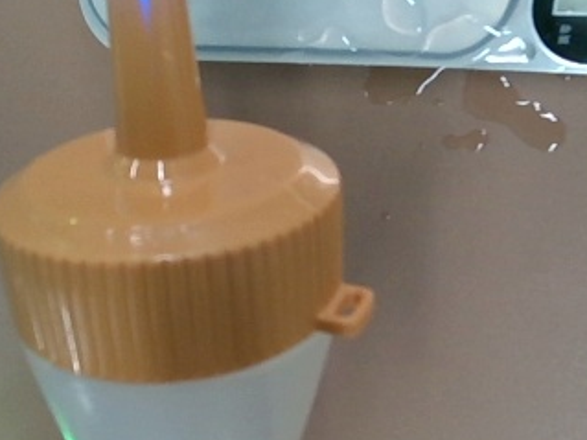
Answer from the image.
<question>What's the difference between how far point (x=392, y=185) is and how far point (x=580, y=32) is from the camera?
a) 0.3 inches
b) 2.3 inches
c) 1.1 inches
d) 0.6 inches</question>
<answer>b)</answer>
<question>Estimate the true distance between the sauce @ (x=190, y=416) and point (x=525, y=271).
a) 14.1 inches
b) 8.7 inches</question>
<answer>b)</answer>
<question>What is the true 3D distance from point (x=414, y=400) to point (x=580, y=32)?
a) 3.5 inches
b) 6.9 inches
c) 13.4 inches</question>
<answer>b)</answer>
<question>Which is the closer of the two, point (x=91, y=155) or point (x=525, y=271)?
a) point (x=91, y=155)
b) point (x=525, y=271)</question>
<answer>a)</answer>
<question>Of the sauce @ (x=190, y=416) and point (x=457, y=207), which is a longer way from the camera?
a) point (x=457, y=207)
b) the sauce @ (x=190, y=416)</question>
<answer>a)</answer>
